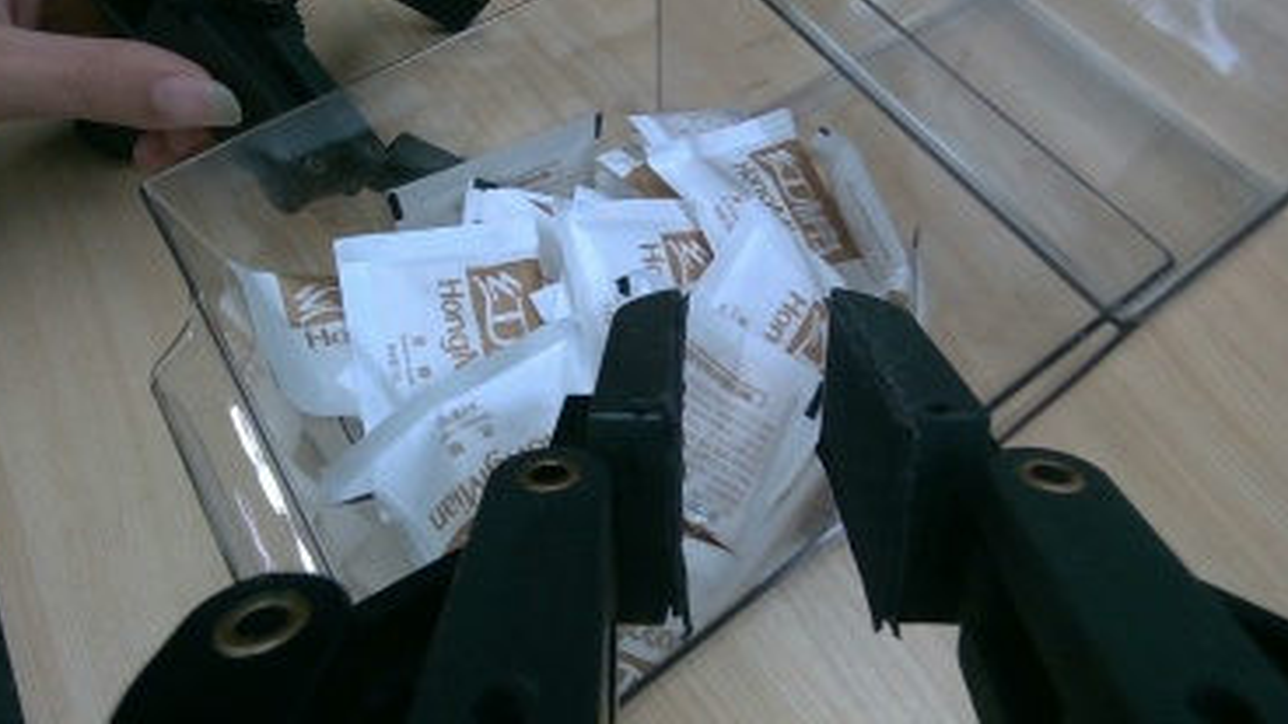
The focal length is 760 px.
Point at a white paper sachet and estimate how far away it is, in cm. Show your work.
Position in the image: (442, 285)
Opposite edges: (351, 334), (534, 309)
Size in pixels = √((534 - 351)² + (334 - 309)²) = 185 px
Real size ≈ 4.3 cm
Distance from the camera = focal length × real size / size in pixels = 760 × 4.3 / 185 = 17.7 cm
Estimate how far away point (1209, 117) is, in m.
0.31
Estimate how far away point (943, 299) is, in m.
0.27
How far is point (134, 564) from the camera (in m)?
0.22
